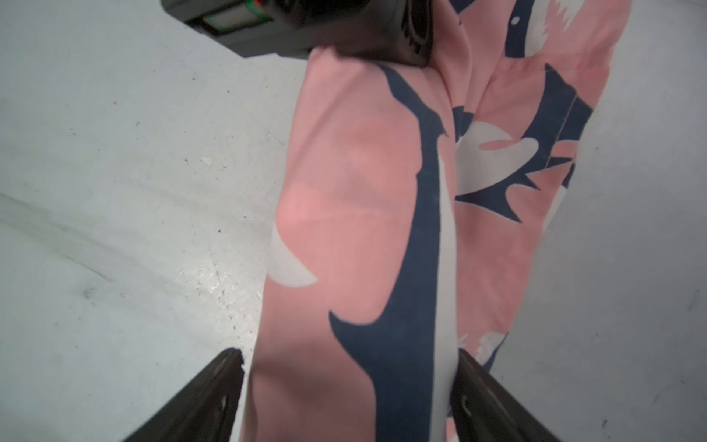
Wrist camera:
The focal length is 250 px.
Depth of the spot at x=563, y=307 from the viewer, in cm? 14.7 cm.
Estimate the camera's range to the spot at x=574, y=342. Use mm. 145 mm.
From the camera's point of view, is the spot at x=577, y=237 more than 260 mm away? No.
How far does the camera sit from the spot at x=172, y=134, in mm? 175 mm.
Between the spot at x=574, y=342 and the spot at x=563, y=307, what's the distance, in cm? 1.9 cm.
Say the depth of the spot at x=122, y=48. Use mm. 184 mm.
